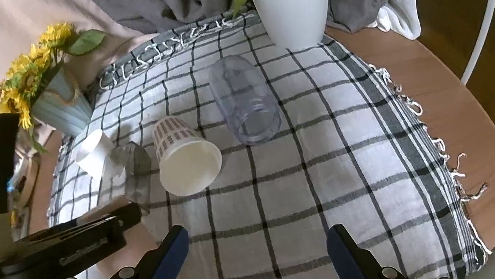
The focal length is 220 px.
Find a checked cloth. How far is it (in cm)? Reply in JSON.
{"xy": [350, 158], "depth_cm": 23.7}
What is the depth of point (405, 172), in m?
0.212
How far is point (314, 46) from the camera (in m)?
0.349
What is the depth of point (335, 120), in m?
0.265
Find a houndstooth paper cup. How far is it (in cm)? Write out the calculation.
Position in the image: (189, 161)
Endpoints: (161, 183), (198, 135)
Apparent span = sqrt((198 - 161)**2 + (183 - 135)**2) = 61 px
Real span ~ 6.4 cm
Depth = focal length * real span / apparent span = 220 * 6.4 / 61 = 23.1 cm
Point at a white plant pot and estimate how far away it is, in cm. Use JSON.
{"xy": [290, 2], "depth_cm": 26.5}
